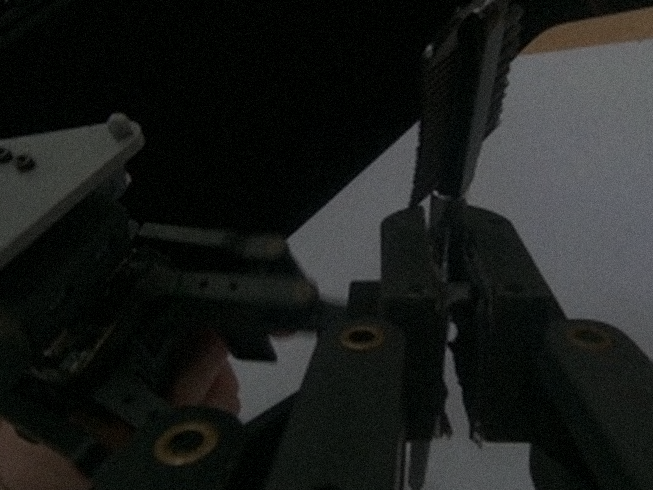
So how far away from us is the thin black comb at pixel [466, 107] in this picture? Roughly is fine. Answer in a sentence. The depth of the thin black comb at pixel [466, 107] is 88 millimetres.
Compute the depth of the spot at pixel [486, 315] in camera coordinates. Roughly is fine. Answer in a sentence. The image puts the spot at pixel [486, 315] at a depth of 79 millimetres.
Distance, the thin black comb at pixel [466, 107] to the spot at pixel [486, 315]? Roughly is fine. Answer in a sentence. The real-world distance between the thin black comb at pixel [466, 107] and the spot at pixel [486, 315] is approximately 35 millimetres.
